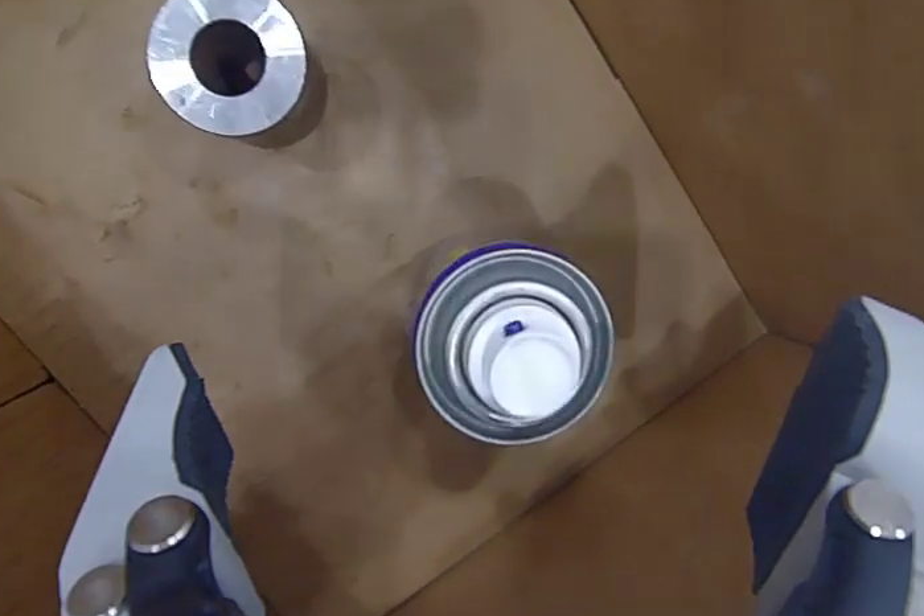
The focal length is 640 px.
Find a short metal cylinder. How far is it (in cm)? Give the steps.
Pixel: (229, 61)
Endpoints: (147, 56), (307, 56)
Size in pixels = 307 - 147 = 160 px
Actual size ≈ 4.0 cm
Depth = focal length · actual size / size in pixels = 640 · 4.0 / 160 = 16.0 cm
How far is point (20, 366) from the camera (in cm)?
19.9
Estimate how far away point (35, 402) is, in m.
0.196
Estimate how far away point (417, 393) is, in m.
0.232
